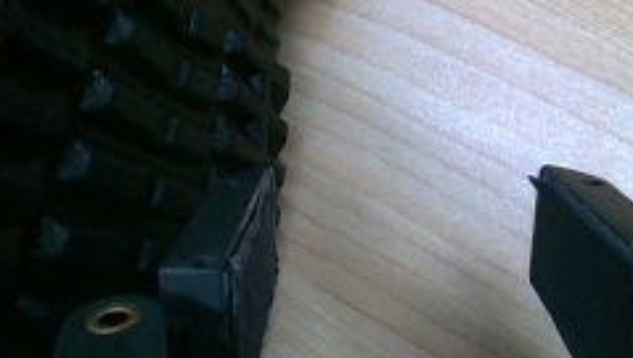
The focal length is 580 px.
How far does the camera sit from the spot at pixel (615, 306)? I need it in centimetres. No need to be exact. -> 7 centimetres
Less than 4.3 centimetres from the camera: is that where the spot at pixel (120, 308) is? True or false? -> False
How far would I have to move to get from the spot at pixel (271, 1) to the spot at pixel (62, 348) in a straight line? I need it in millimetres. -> 84 millimetres
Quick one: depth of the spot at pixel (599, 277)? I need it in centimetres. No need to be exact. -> 7 centimetres
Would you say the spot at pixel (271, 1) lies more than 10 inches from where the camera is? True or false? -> False
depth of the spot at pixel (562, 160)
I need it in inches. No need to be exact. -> 5 inches
